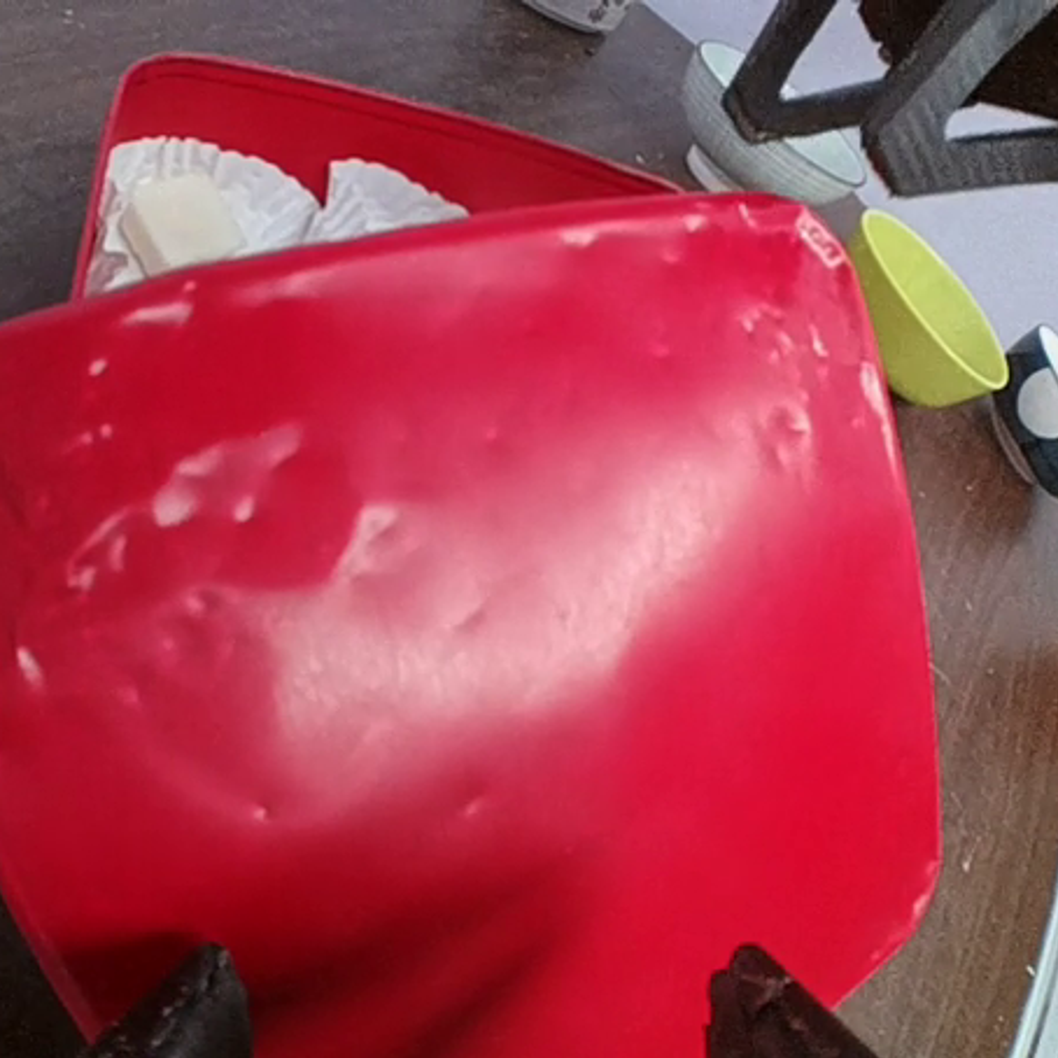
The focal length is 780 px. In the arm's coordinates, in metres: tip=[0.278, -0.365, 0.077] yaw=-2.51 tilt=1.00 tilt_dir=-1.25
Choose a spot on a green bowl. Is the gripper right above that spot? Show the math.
Green bowl: at (940, 343)
Spot straight below the gripper: (440, 984)
Gap right in the image ~ 0.233 m
Gap up in the image ~ 0.239 m
Image right, in the arm's axes = (cos(yaw), sin(yaw)) = (cos(-2.51), sin(-2.51)) = (-0.807, -0.590)
Image up, in the arm's axes = (-sin(yaw), cos(yaw)) = (0.590, -0.807)
Move = gap right * image right + gap up * image up = 0.233 * (-0.807, -0.590) + 0.239 * (0.590, -0.807) = (-0.047, -0.330) m
New position = tip + move = (0.278, -0.365) + (-0.047, -0.330) = (0.231, -0.695) m
Length of the move = sqrt((-0.047)**2 + (-0.330)**2) = 0.333 m
Lined up (within 0.02 m)? 0.333 >= 0.02, so no
